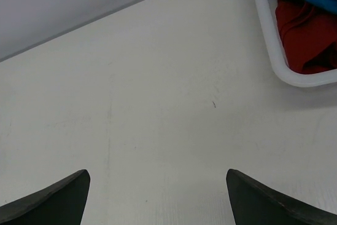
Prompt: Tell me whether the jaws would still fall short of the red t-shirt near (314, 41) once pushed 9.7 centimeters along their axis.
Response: yes

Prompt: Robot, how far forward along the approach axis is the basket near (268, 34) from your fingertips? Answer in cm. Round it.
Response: 20 centimeters

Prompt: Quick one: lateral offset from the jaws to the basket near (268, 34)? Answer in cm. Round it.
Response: right: 13 centimeters

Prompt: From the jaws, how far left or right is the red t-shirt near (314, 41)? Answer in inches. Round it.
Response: right: 7 inches

